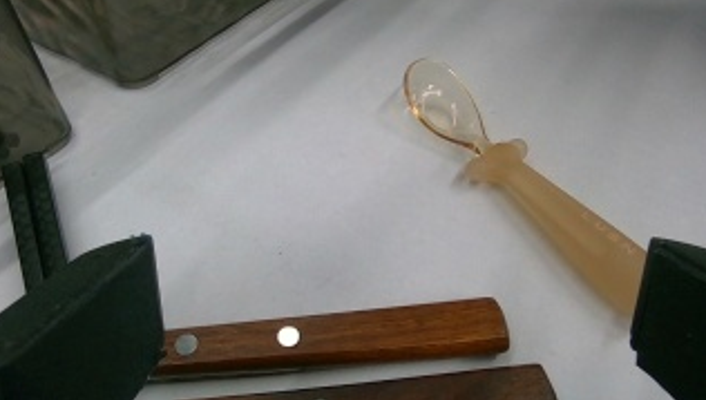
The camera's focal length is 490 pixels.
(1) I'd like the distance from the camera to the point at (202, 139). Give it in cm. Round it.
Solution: 19
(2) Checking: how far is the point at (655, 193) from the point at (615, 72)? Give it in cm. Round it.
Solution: 8
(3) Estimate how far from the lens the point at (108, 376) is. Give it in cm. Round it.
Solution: 7
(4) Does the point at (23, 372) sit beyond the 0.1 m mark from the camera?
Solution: No
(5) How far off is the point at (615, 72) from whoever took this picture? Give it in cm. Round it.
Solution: 24
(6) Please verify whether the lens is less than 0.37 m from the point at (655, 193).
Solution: Yes
